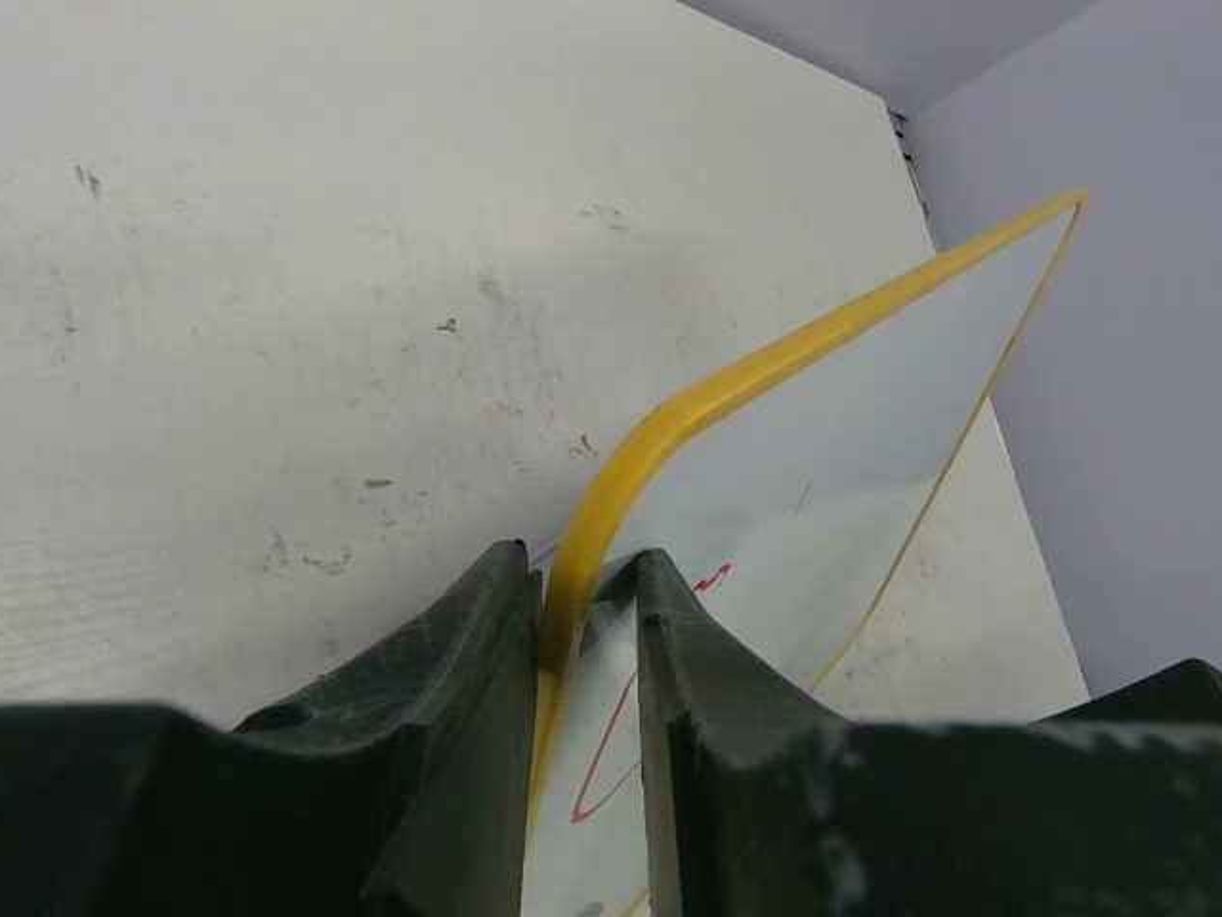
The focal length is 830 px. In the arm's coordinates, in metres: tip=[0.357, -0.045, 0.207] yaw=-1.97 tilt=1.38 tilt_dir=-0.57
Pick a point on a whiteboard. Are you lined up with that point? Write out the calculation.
Whiteboard: pixel (768, 478)
Going straight down, the gripper lands at: (208, 689)
Error right in the image ~ 0.045 m
Error up in the image ~ 0.028 m
Image right, in the arm's axes = (cos(yaw), sin(yaw)) = (cos(-1.97), sin(-1.97)) = (-0.389, -0.921)
Image up, in the arm's axes = (-sin(yaw), cos(yaw)) = (0.921, -0.389)
Move = error right * image right + error up * image up = 0.045 * (-0.389, -0.921) + 0.028 * (0.921, -0.389) = (0.008, -0.052) m
New position = tip + move = (0.357, -0.045) + (0.008, -0.052) = (0.365, -0.097) m
Distance to move = sqrt(0.008**2 + (-0.052)**2) = 0.053 m
Lined up (within 0.02 m)? 0.053 >= 0.02, so no
